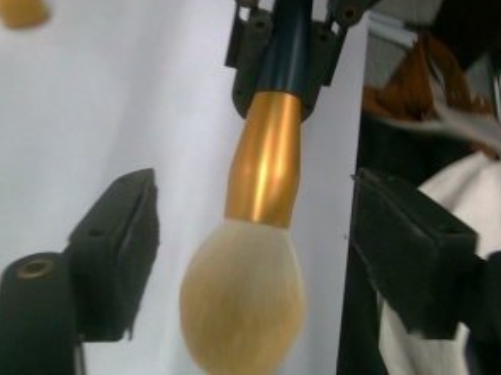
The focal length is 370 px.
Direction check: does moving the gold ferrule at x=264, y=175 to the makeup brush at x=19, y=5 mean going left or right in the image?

Left

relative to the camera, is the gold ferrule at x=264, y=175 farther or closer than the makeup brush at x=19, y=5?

Closer

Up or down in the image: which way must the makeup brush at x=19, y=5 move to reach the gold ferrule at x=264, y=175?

Down

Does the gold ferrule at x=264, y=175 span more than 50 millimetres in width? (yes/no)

No

